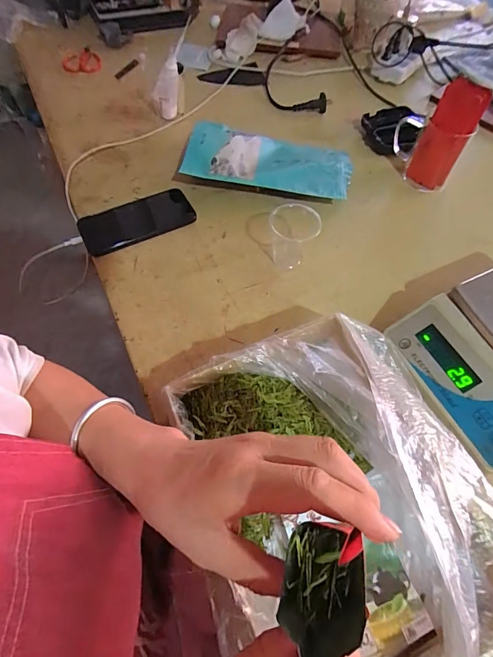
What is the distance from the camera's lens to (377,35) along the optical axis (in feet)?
2.559

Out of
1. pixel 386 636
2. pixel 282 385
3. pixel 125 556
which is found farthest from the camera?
pixel 282 385

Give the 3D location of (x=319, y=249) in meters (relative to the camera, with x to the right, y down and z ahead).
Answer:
(0.110, -0.118, 0.549)

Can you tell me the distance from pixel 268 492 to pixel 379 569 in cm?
22.0

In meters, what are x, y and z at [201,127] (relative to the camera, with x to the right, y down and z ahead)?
(-0.073, -0.331, 0.612)

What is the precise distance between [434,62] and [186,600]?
1.102m

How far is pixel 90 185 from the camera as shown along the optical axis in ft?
1.965

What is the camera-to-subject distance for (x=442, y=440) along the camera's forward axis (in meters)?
0.311

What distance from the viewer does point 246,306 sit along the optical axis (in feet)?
1.636

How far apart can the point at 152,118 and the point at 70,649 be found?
731 mm

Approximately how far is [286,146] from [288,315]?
0.338 m

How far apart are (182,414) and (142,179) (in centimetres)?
42.0

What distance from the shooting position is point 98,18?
2.525 ft

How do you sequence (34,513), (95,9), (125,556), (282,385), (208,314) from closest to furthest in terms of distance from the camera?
1. (34,513)
2. (125,556)
3. (282,385)
4. (208,314)
5. (95,9)

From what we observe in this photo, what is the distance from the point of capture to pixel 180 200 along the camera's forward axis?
569 mm

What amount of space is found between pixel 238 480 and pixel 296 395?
0.210m

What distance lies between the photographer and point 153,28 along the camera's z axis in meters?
0.811

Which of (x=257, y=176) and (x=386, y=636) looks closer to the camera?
(x=386, y=636)

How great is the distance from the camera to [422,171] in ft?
1.963

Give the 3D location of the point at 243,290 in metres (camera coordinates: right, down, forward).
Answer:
(-0.004, -0.051, 0.509)

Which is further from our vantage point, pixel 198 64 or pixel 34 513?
pixel 198 64

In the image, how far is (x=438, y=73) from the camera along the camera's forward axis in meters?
0.812

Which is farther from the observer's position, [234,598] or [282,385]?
[282,385]
